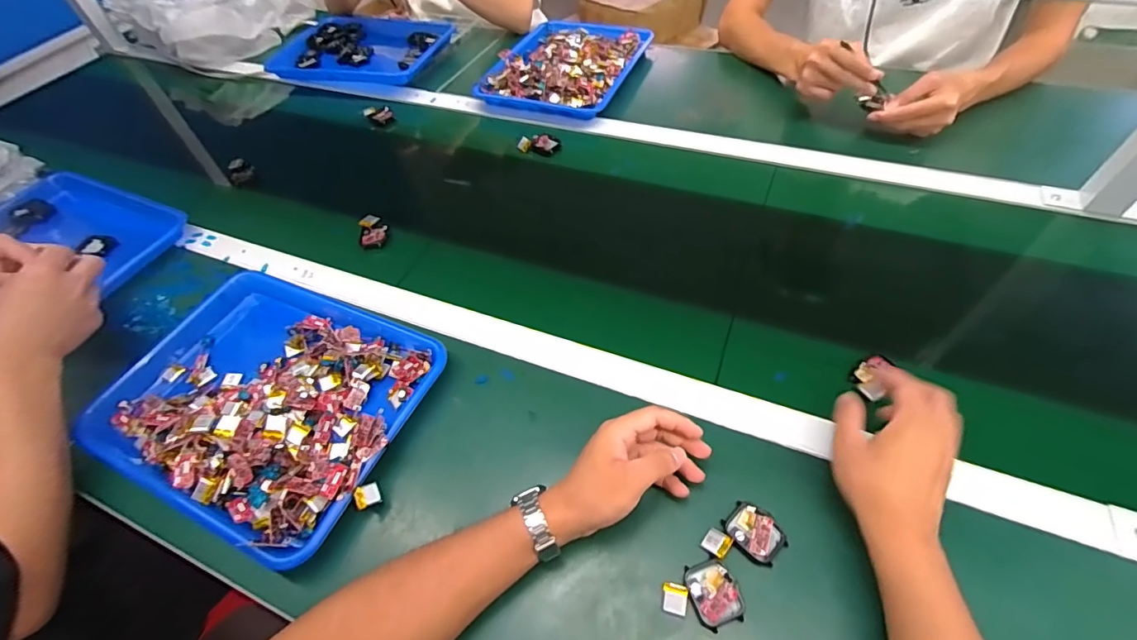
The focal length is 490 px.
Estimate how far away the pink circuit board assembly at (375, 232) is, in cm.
68.9
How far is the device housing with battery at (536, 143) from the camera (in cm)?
78.6
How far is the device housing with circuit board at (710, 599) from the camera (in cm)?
39.1
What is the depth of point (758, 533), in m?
0.41
